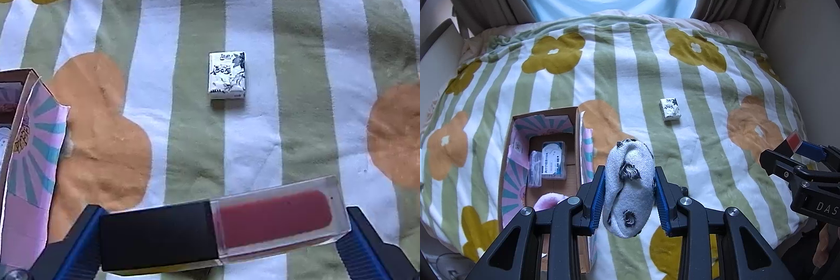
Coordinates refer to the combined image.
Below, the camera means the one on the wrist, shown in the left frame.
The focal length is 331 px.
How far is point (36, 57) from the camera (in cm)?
47.9
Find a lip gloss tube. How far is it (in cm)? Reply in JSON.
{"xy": [221, 230], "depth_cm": 9.8}
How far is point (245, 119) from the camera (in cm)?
42.3
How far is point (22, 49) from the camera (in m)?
0.483
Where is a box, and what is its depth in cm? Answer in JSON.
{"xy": [27, 155], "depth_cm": 34.1}
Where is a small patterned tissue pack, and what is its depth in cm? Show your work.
Pixel: (227, 79)
Opposite edges: (208, 77), (245, 75)
Apparent span = sqrt((245 - 208)^2 + (77 - 75)^2) = 37 px
True span: about 4.8 cm
Depth = focal length * true span / apparent span = 331 * 4.8 / 37 = 42.9 cm
